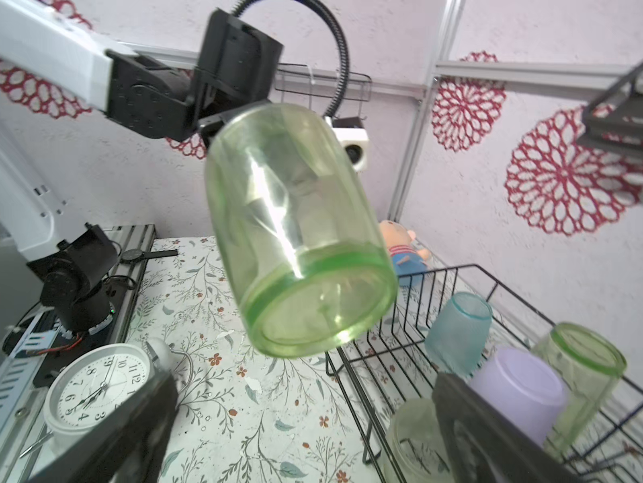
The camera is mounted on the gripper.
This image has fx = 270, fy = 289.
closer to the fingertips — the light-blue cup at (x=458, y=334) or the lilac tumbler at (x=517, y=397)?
the lilac tumbler
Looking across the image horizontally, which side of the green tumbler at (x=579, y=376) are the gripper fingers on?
left
